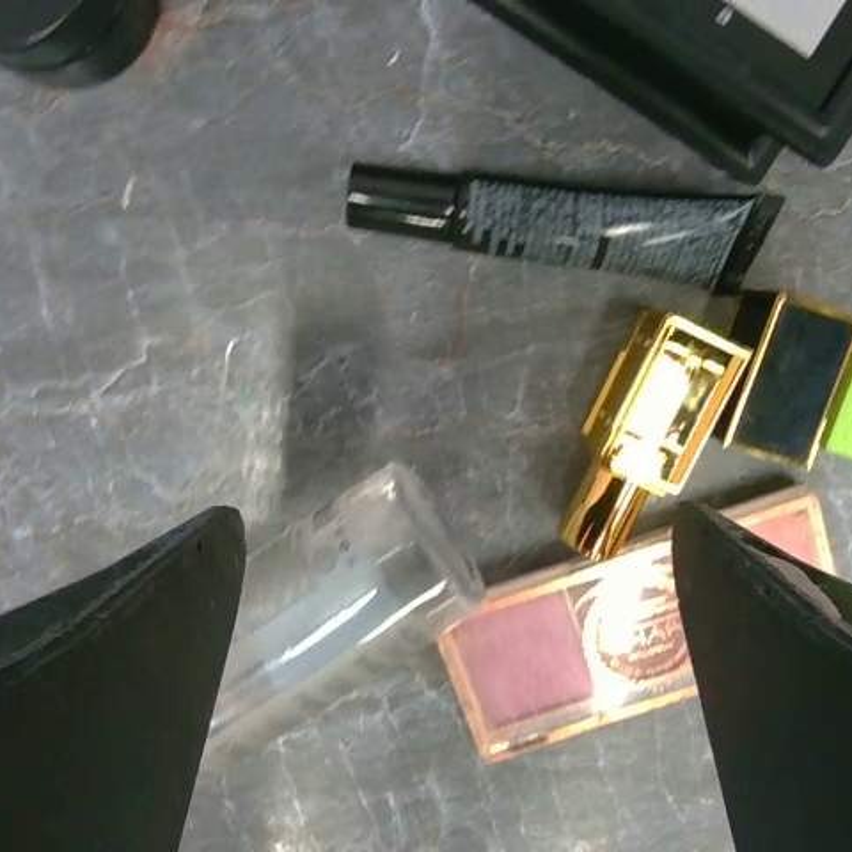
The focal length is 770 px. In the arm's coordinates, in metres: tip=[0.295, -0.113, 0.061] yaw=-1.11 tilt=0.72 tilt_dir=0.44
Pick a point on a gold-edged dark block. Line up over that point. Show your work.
Gold-edged dark block: pixel (804, 336)
Where the gripper would land: (451, 468)
Error right in the picture: about 0.080 m
Error up in the picture: about 0.035 m
Picture right, in the arm's axes = (cos(yaw), sin(yaw)) = (cos(-1.11), sin(-1.11)) = (0.445, -0.896)
Picture up, in the arm's axes = (-sin(yaw), cos(yaw)) = (0.896, 0.445)
Move = error right * picture right + error up * picture up = 0.080 * (0.445, -0.896) + 0.035 * (0.896, 0.445) = (0.067, -0.056) m
Goal = tip + move = (0.295, -0.113) + (0.067, -0.056) = (0.362, -0.169) m
Distance to move = sqrt(0.067^2 + (-0.056)^2) = 0.087 m
Lined up already (within 0.02 m)? 0.087 >= 0.02, so no
